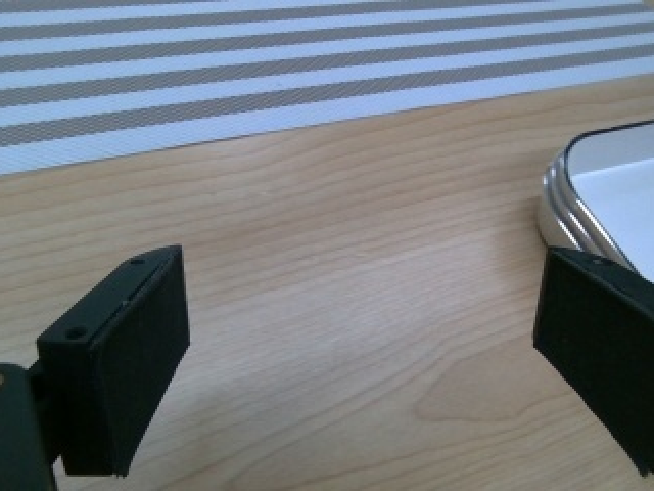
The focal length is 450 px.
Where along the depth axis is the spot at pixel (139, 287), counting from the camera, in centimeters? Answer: 7.8 centimeters
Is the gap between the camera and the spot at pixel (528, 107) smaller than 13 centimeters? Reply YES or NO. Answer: NO
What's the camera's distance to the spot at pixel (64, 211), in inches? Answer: 6.2 inches
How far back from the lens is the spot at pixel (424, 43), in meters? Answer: 0.251 meters
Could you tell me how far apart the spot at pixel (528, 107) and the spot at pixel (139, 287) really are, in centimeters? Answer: 22.5 centimeters
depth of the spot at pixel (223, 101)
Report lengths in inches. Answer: 7.9 inches
